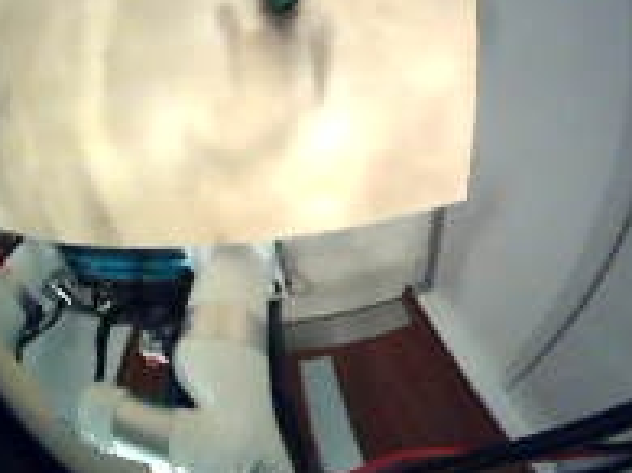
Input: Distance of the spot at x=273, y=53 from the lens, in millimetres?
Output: 188 millimetres, roughly.
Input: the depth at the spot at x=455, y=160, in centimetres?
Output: Maybe 29.7 centimetres.
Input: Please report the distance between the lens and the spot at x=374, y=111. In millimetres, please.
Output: Around 237 millimetres.
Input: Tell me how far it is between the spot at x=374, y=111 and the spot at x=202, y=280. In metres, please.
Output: That's roughly 0.300 metres.
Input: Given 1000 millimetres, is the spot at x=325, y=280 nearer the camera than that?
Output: No.
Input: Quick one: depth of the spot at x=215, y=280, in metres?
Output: It's roughly 0.318 metres from the lens.
